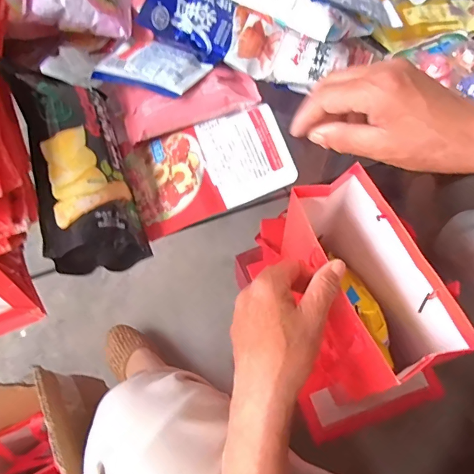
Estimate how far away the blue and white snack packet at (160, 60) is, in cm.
42.5
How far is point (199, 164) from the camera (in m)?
0.37
